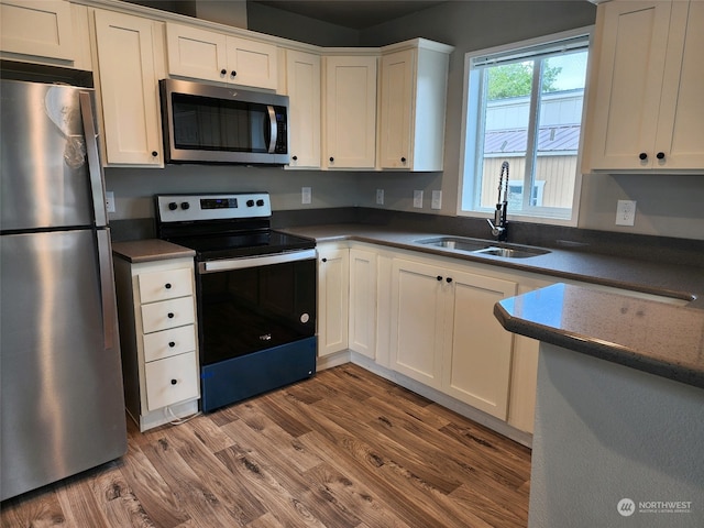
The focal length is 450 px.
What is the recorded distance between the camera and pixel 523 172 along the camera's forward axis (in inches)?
109

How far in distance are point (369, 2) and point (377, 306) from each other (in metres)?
2.00

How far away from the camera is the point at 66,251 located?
1787 mm

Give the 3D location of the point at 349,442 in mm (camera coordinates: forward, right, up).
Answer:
(2262, -14, -890)

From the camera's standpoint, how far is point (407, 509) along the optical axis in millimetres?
1825

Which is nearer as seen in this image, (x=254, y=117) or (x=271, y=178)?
(x=254, y=117)

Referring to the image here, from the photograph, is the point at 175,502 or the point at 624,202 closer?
the point at 175,502

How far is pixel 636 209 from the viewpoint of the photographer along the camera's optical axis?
7.38 feet

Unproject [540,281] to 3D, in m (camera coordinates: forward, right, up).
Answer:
(2.03, 0.84, -0.08)

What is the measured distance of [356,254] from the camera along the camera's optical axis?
2963 millimetres

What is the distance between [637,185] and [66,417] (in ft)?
9.22

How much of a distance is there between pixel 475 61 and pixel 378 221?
1.33m

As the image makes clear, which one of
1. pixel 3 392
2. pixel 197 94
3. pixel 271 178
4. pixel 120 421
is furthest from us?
pixel 271 178

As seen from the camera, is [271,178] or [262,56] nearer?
[262,56]

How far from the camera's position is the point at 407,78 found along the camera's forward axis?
2.89 metres

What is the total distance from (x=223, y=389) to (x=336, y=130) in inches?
71.8

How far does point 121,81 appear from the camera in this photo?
2.29 metres

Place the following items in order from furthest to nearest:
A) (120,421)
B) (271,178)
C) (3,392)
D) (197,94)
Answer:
1. (271,178)
2. (197,94)
3. (120,421)
4. (3,392)

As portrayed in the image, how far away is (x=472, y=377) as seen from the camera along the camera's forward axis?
2385mm

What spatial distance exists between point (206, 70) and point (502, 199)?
188 centimetres

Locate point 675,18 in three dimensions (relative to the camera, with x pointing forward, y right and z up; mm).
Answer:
(1780, 1270, 963)

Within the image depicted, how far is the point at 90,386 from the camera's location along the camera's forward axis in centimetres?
194

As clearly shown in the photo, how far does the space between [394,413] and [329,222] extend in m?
1.62
